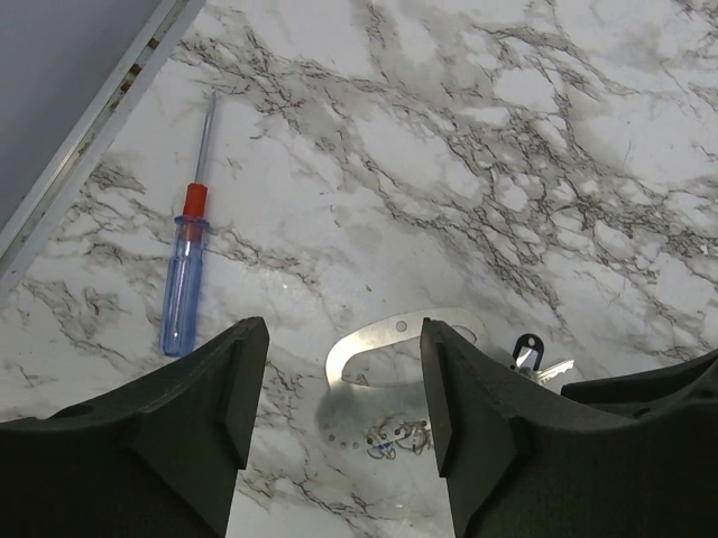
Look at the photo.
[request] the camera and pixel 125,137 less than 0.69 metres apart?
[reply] yes
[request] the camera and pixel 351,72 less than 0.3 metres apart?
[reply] no
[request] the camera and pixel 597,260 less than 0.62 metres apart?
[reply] yes
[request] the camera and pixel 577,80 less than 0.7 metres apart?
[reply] yes
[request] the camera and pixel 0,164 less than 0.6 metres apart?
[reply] yes
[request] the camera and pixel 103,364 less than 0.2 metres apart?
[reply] no
